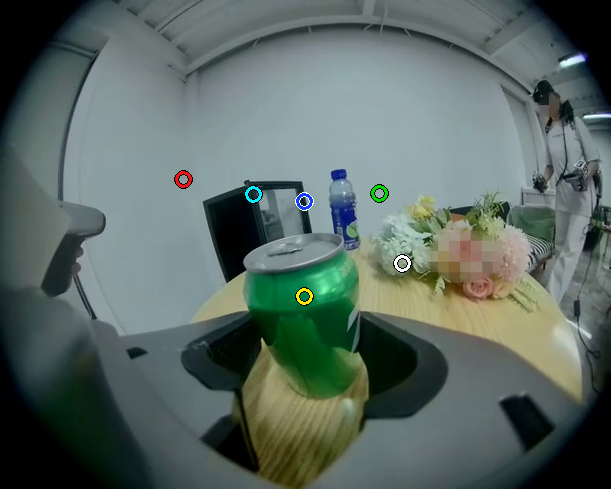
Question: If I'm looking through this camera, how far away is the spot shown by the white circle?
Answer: ~177 millimetres

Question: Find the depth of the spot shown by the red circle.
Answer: ~957 millimetres

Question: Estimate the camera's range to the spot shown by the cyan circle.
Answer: ~697 millimetres

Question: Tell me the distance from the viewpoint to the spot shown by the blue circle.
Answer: ~940 millimetres

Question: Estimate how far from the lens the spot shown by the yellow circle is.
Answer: ~47 millimetres

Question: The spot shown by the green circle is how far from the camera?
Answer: ~1009 millimetres

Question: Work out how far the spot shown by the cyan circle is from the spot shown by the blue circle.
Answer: ~351 millimetres

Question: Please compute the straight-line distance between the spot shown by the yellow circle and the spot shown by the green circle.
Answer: ~1166 millimetres

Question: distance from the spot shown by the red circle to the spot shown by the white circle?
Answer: ~1554 millimetres

